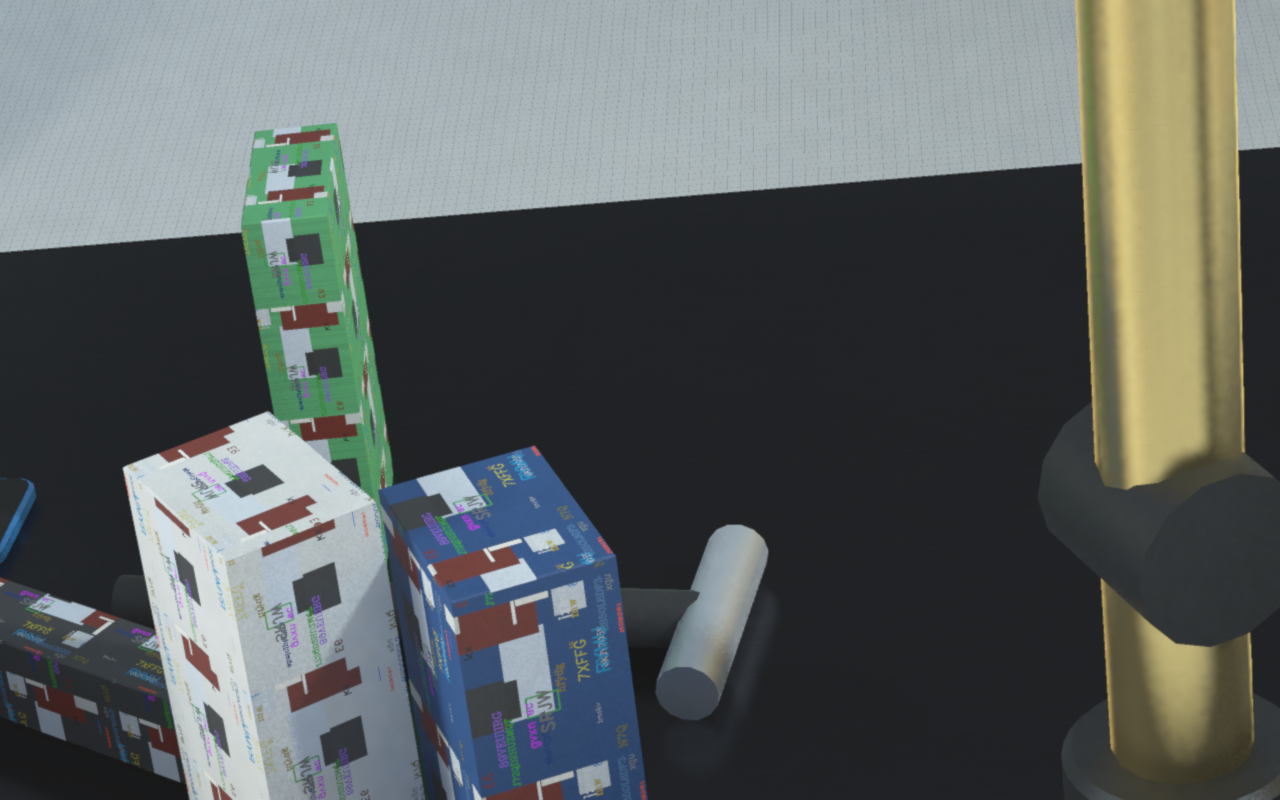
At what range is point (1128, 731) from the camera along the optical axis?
149.8 cm

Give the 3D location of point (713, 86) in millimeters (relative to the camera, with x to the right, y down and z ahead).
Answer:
(68, -290, 3642)

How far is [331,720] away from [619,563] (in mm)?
263

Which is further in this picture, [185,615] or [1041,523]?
[1041,523]

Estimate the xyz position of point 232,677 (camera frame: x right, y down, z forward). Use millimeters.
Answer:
(-155, 106, 1496)

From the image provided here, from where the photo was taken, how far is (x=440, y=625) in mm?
1473

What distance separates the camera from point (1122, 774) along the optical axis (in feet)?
4.94

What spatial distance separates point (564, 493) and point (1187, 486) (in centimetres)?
24.0

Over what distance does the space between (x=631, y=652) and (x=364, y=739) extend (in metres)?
0.19

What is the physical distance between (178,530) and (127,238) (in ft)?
6.68

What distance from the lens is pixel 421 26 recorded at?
150.88 inches

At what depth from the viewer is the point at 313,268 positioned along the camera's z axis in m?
1.68

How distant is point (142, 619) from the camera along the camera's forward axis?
1.72 metres

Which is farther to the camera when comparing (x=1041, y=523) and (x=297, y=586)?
(x=1041, y=523)

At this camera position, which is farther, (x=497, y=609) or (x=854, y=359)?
(x=854, y=359)

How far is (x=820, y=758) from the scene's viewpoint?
1.60 m

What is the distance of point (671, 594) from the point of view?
5.477ft

